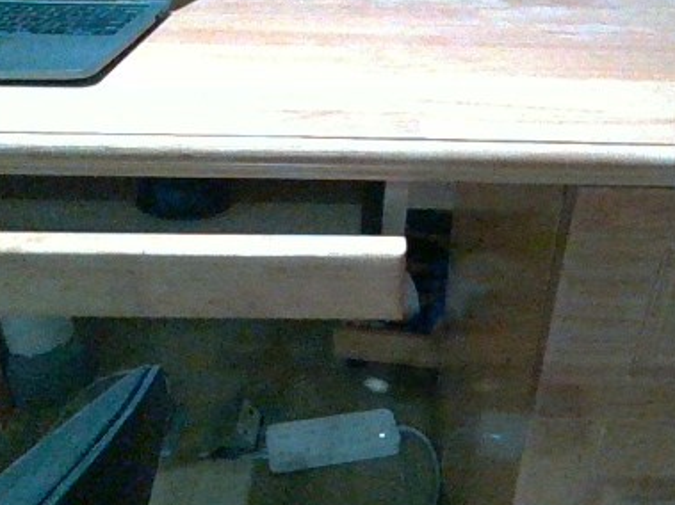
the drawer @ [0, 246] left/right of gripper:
left
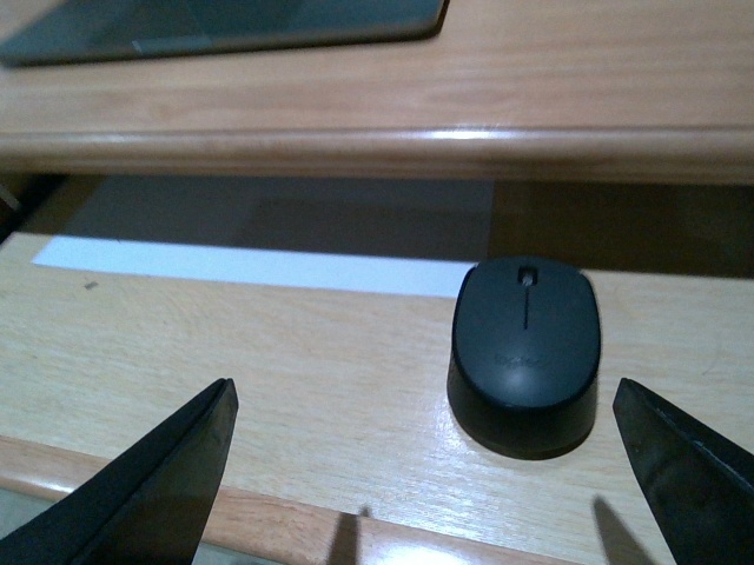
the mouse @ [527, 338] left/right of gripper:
right
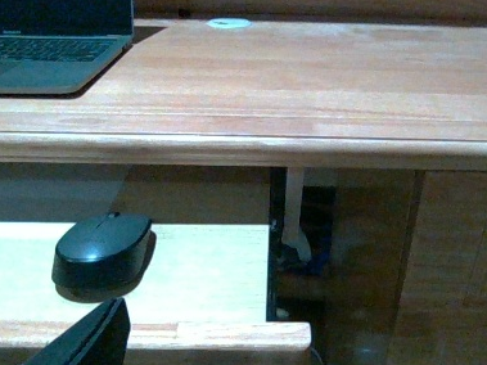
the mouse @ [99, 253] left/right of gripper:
left
